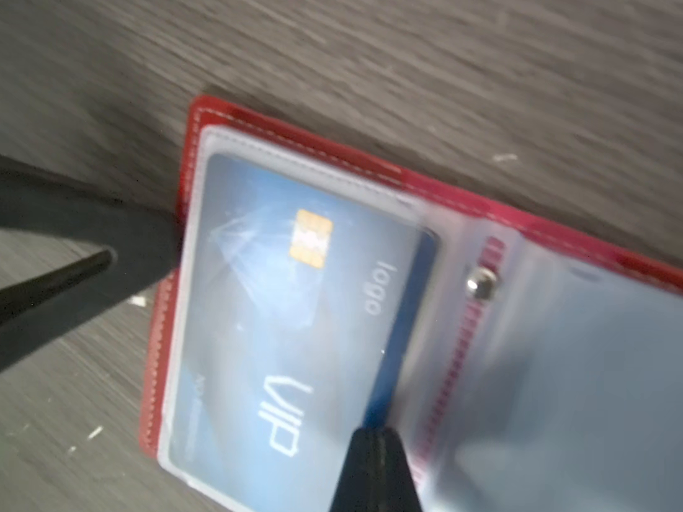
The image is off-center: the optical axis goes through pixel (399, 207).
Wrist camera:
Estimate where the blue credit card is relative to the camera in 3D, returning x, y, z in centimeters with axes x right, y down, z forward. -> [-1.7, 1.2, 9.0]
